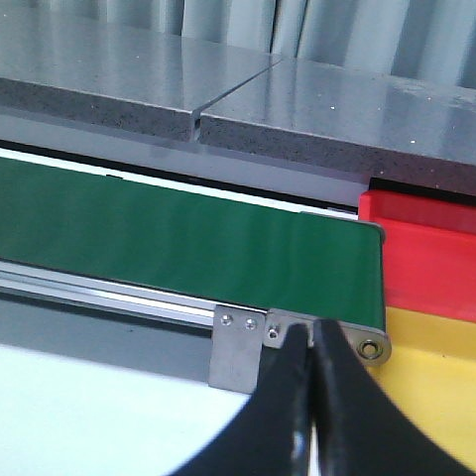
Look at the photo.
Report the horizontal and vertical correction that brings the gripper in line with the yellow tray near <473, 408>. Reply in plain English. Just 4.4 inches to the right and 6.9 inches down.
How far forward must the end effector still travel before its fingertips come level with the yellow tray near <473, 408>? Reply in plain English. 7.4 inches in the pointing direction.
